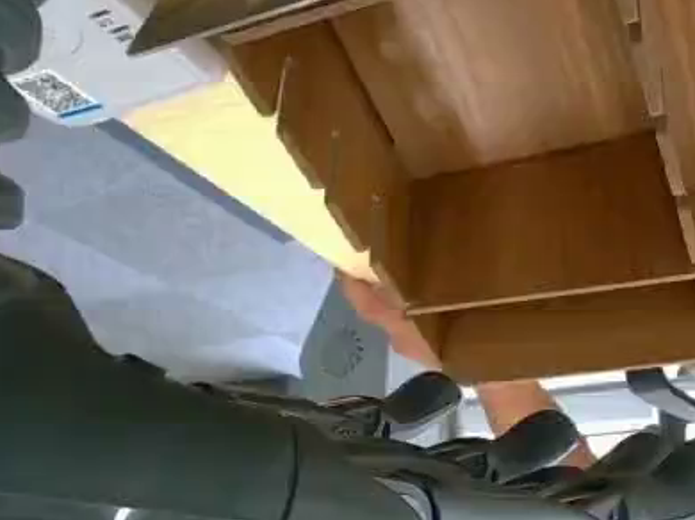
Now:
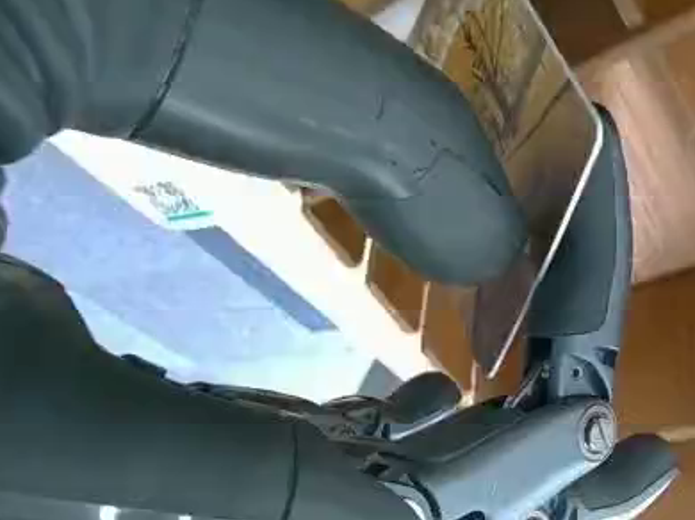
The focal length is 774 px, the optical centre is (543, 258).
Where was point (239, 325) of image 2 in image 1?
[205, 239]
